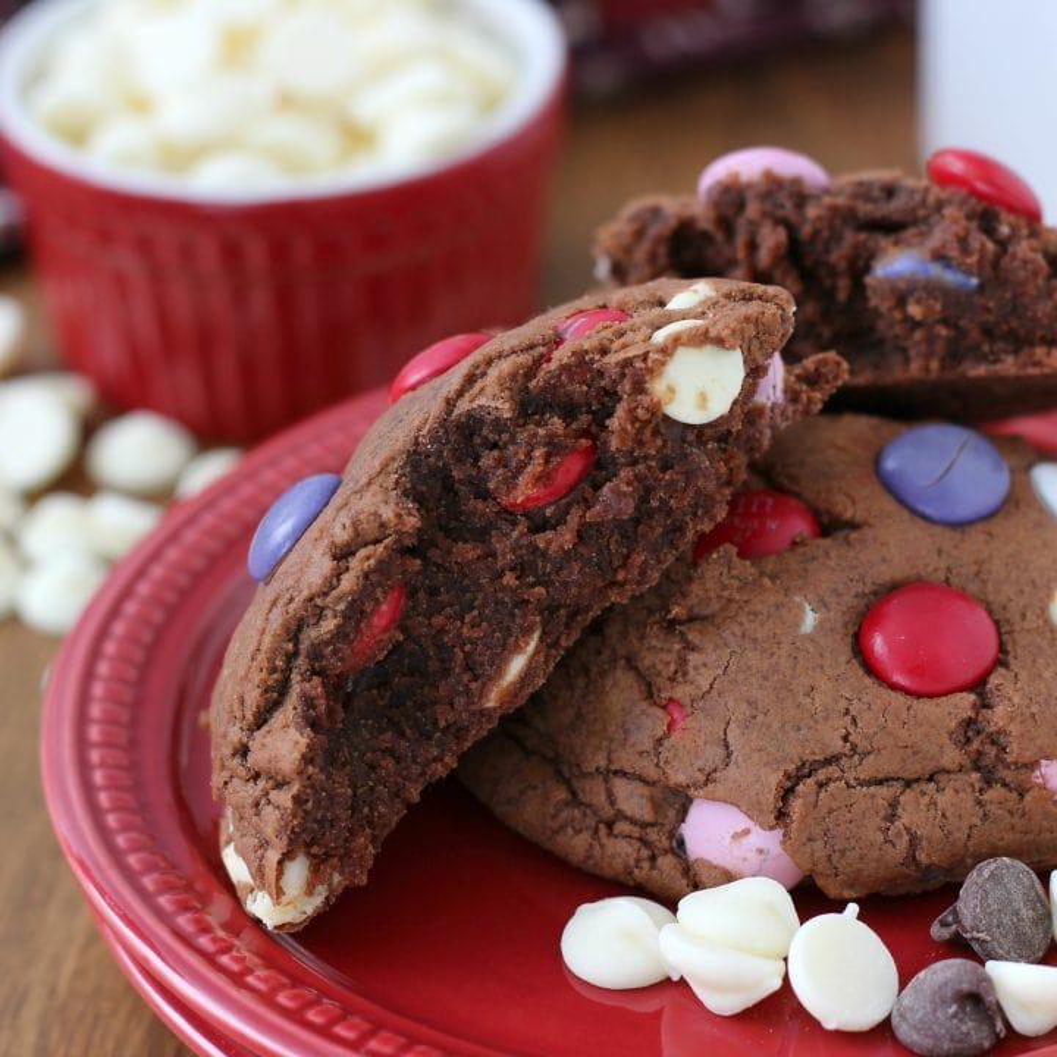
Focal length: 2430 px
Prompt: What's the grasp width for the scattered white chocolate chip on table at [843, 972]?
Response: The scattered white chocolate chip on table at [843, 972] is approximately 1.1 centimetres in width.

Prompt: gripper aperture needed for the red candy-coated chocolate at [928, 640]?
Response: Width-wise, the red candy-coated chocolate at [928, 640] comes in at 1.3 centimetres.

Prompt: Would the purple candy-coated chocolate at [944, 473] go between two walls 3 centimetres apart? Answer yes or no.
Response: yes

Prompt: Check which is bigger: the chocolate cookie at [476, 558] or the pink candy piece in cookie at [762, 165].
Response: In the comparison of the chocolate cookie at [476, 558] and the pink candy piece in cookie at [762, 165], the larger is the chocolate cookie.

Prompt: How far away does the chocolate cookie at [476, 558] sit from the point where this was shot?
Response: From the lens, the chocolate cookie at [476, 558] is about 22.8 centimetres away.

Prompt: Is the scattered white chocolate chip on table at [843, 972] or the pink candy piece in cookie at [762, 165] the nearer one?
Response: Of the scattered white chocolate chip on table at [843, 972] and the pink candy piece in cookie at [762, 165], nearest the camera position is the scattered white chocolate chip on table.

